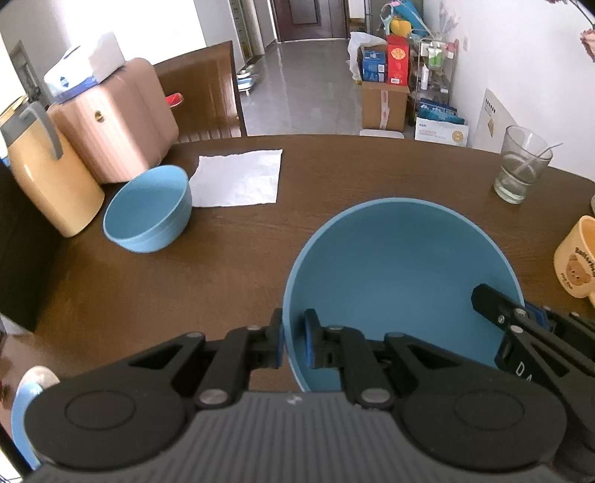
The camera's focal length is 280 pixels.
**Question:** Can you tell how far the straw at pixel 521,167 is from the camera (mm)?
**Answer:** 304 millimeters.

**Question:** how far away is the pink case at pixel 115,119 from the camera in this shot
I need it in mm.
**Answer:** 373 millimeters.

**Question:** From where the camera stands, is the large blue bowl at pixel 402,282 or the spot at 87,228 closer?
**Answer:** The large blue bowl at pixel 402,282.

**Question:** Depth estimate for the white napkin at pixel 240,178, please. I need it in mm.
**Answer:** 463 millimeters.

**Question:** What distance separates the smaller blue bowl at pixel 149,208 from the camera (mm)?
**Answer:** 426 millimeters.

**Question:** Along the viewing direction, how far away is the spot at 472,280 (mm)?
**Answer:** 169 millimeters.

